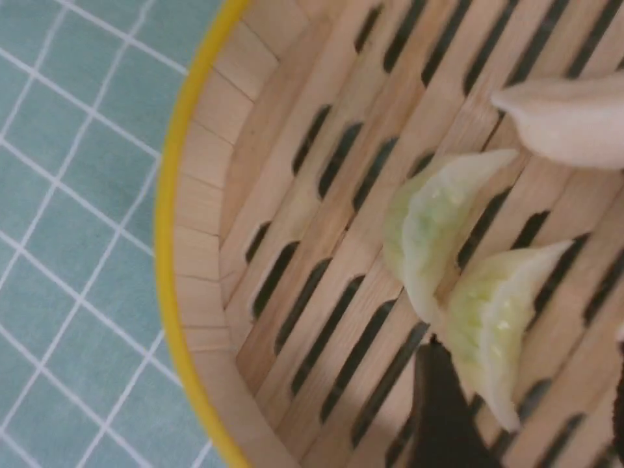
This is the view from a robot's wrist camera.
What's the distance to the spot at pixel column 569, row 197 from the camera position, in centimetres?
In this image, the depth of the spot at pixel column 569, row 197 is roughly 20.9 centimetres.

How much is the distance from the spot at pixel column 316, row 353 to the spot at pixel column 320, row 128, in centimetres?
The vector from the spot at pixel column 316, row 353 to the spot at pixel column 320, row 128 has a length of 9.0 centimetres.

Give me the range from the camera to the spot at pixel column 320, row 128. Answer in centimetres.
The camera sees the spot at pixel column 320, row 128 at a depth of 24.0 centimetres.

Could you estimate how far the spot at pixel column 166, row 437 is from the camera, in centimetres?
From where the picture was taken, the spot at pixel column 166, row 437 is about 28.5 centimetres away.

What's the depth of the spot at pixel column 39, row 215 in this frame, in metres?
Looking through the camera, the spot at pixel column 39, row 215 is about 0.333 metres away.

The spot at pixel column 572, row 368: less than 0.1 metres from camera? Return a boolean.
False

